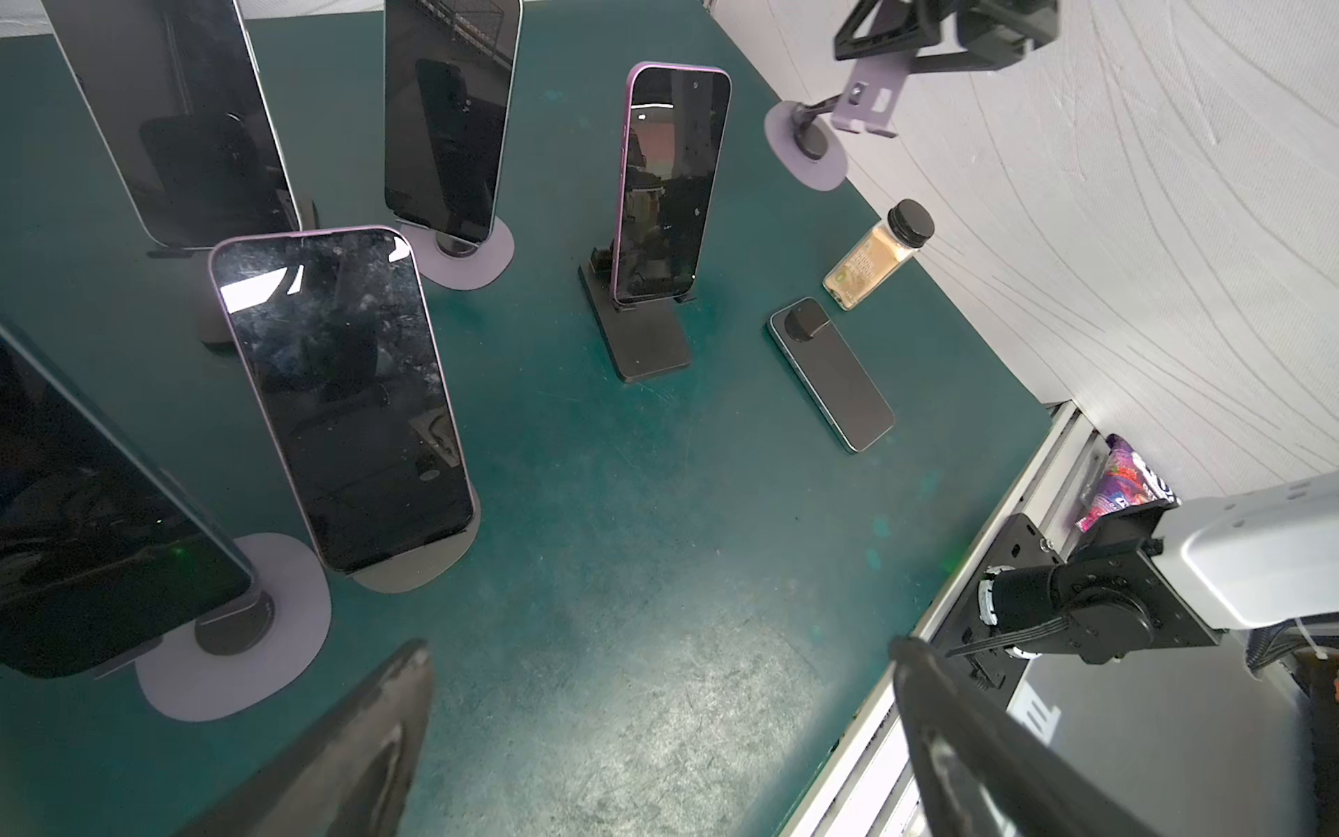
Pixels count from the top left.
[request] From the camera's view, a person staring at the purple phone @ (318,294) hears 'look at the purple-edged phone @ (676,94)'. Which way do they turn, left or right?
[reply] Right
[request] Which side of the photo is the purple phone @ (318,294) on, left or right?
[reply] Left
